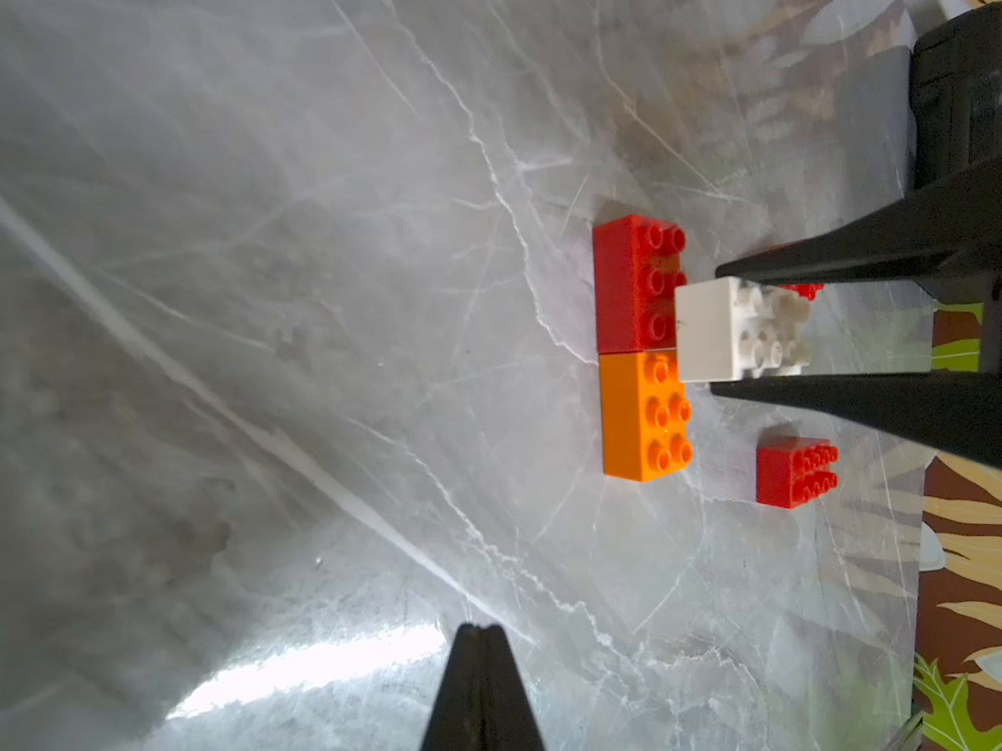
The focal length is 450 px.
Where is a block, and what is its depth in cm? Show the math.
Position in the image: (648, 448)
Endpoints: (643, 352), (649, 479)
Span in pixels = sqrt((649 - 643)^2 + (479 - 352)^2) = 127 px
Actual span: about 4.7 cm
Depth = focal length * actual span / span in pixels = 450 * 4.7 / 127 = 16.7 cm
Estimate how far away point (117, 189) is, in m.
0.10
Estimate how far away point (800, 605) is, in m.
0.33
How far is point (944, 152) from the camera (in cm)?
44.6
